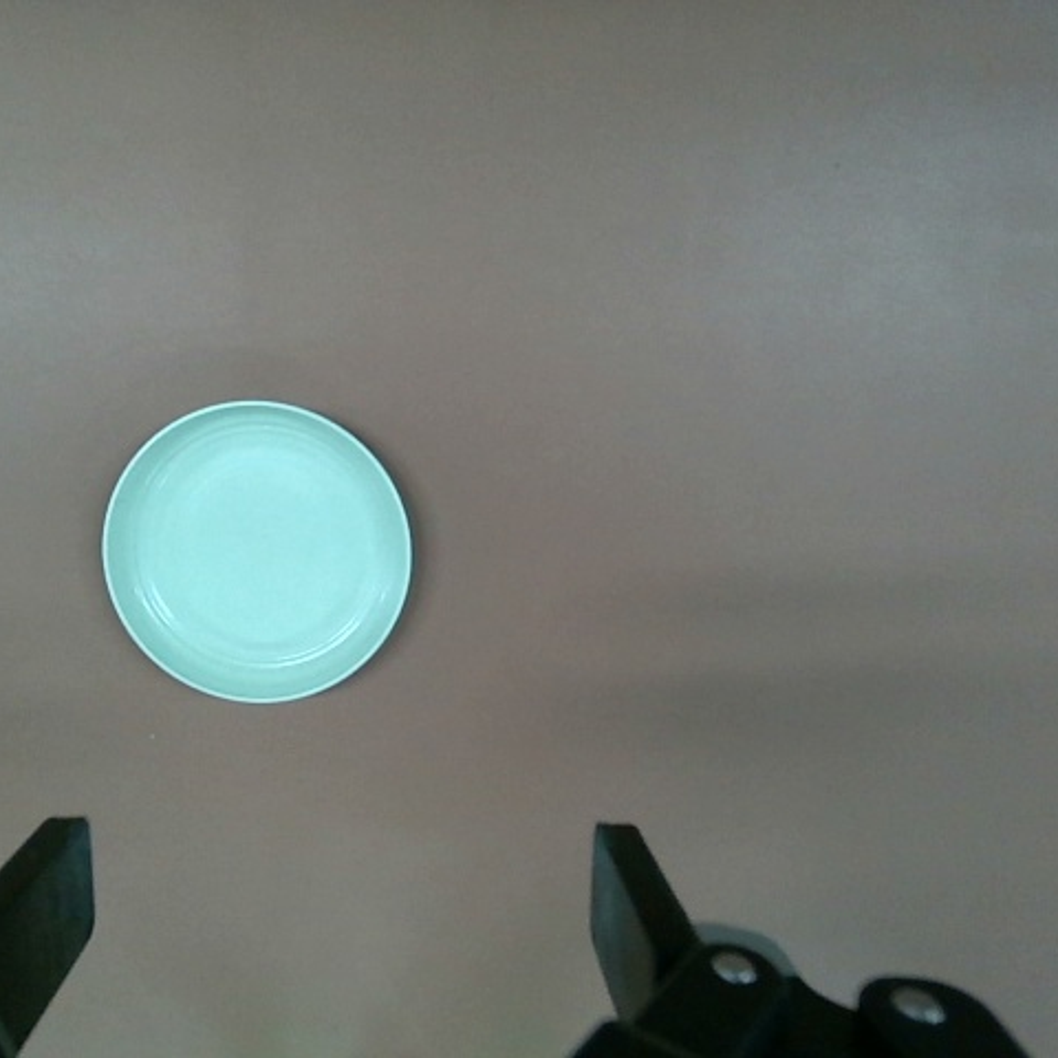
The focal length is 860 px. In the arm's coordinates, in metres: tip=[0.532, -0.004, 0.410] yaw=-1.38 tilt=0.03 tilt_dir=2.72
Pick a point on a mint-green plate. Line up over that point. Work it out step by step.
Mint-green plate: pixel (256, 538)
Going straight down, the gripper lands at: (394, 539)
Error right in the image ~ -0.092 m
Error up in the image ~ -0.001 m
Image right, in the arm's axes = (cos(yaw), sin(yaw)) = (cos(-1.38), sin(-1.38)) = (0.190, -0.982)
Image up, in the arm's axes = (-sin(yaw), cos(yaw)) = (0.982, 0.190)
Move = error right * image right + error up * image up = -0.092 * (0.190, -0.982) + (-0.001) * (0.982, 0.190) = (-0.018, 0.090) m
Target = tip + move = (0.532, -0.004) + (-0.018, 0.090) = (0.514, 0.086) m
Length of the move = sqrt((-0.018)**2 + 0.090**2) = 0.092 m
Already lined up (within 0.02 m)? 0.092 >= 0.02, so no
